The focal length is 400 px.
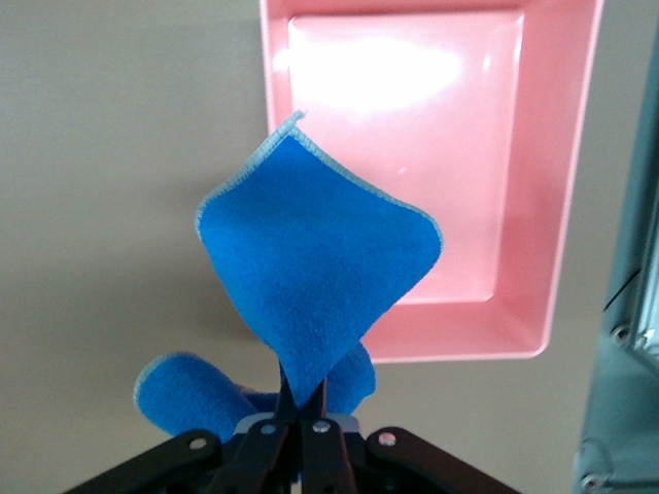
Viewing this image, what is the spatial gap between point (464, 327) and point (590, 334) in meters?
0.187

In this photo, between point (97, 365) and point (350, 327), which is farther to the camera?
point (97, 365)

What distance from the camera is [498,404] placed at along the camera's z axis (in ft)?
1.681

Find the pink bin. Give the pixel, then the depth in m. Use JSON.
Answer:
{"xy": [544, 154], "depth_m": 0.352}

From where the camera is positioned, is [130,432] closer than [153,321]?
No

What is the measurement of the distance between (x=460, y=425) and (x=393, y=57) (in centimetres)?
45.4

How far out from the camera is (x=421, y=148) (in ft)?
1.334

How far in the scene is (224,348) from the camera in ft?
1.570

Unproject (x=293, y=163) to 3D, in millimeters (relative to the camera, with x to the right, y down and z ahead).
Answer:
(-18, -41, 190)

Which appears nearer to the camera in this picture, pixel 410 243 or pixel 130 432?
pixel 410 243

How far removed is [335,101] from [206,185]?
0.158 metres

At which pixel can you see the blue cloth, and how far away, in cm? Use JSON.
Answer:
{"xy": [310, 258], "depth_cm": 16.7}

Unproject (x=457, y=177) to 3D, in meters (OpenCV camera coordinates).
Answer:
(0.132, -0.075, 0.417)

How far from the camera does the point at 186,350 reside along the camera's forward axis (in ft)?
1.569

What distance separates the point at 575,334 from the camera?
1.576 feet

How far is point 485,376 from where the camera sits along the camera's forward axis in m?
0.498

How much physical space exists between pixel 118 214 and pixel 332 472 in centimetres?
41.5

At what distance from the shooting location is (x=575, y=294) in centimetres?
46.3

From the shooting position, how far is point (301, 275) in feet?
0.533
